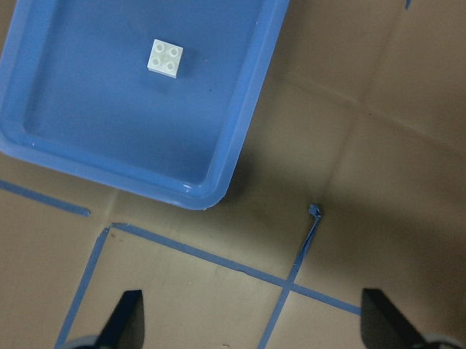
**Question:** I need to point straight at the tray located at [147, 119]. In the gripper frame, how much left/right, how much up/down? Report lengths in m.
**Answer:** It's 0.105 m left and 0.085 m up.

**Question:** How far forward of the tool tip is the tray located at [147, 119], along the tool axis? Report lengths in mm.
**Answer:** 269 mm along the approach axis.

